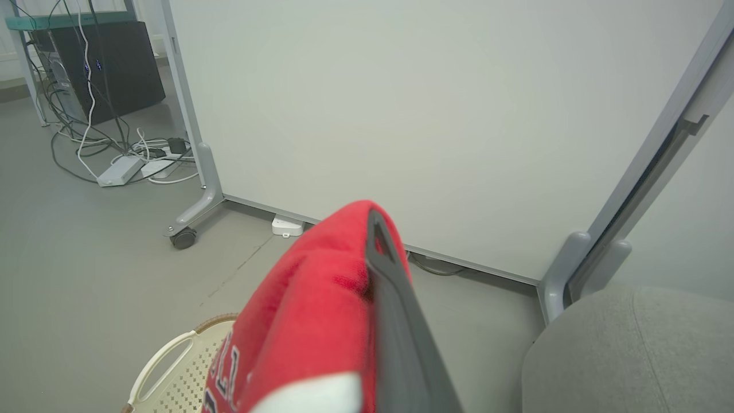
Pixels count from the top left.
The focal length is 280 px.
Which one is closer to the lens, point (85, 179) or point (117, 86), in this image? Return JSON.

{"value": "point (85, 179)"}

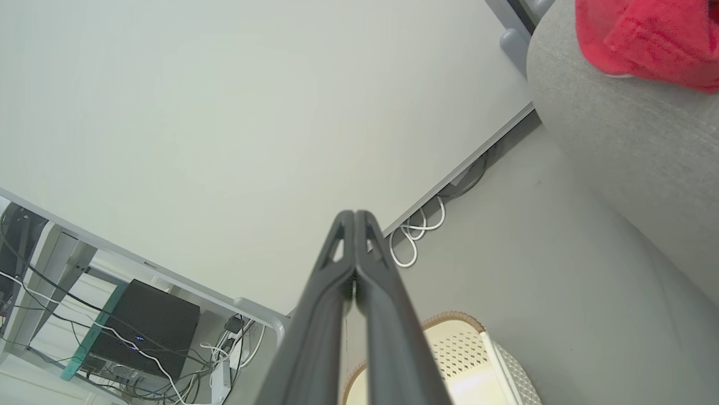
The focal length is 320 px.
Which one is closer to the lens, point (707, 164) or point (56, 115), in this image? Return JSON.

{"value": "point (707, 164)"}

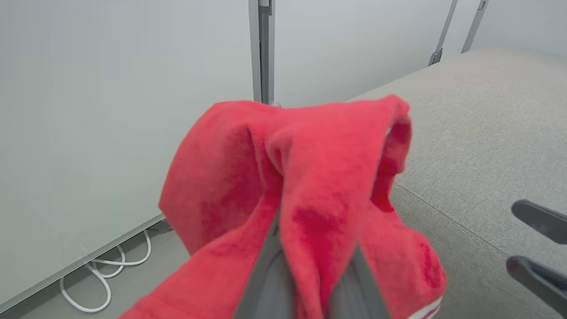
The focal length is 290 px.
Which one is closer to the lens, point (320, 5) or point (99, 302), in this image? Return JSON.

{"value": "point (99, 302)"}

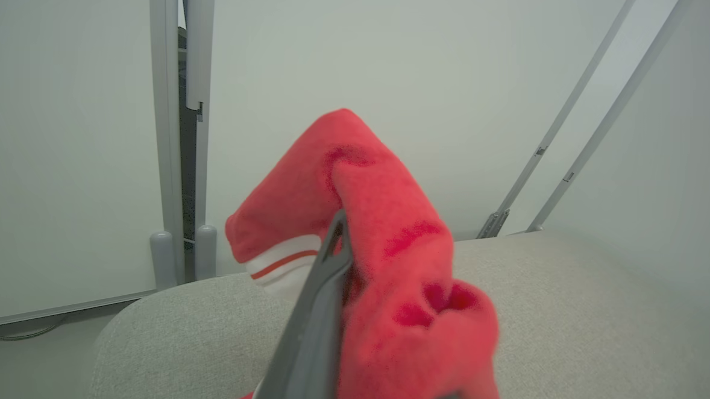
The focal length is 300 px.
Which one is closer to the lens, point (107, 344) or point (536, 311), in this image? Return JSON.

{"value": "point (107, 344)"}

